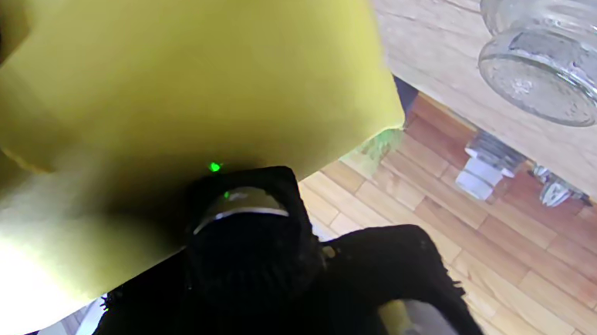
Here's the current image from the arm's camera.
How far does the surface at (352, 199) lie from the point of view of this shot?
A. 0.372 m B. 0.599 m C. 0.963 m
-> B. 0.599 m
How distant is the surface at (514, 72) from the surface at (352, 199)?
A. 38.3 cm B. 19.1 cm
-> A. 38.3 cm
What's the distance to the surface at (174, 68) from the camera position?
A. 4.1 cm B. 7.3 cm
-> B. 7.3 cm
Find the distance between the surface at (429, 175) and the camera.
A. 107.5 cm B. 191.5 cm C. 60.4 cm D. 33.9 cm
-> C. 60.4 cm
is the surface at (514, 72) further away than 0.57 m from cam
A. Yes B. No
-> B. No
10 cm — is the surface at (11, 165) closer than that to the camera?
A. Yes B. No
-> A. Yes
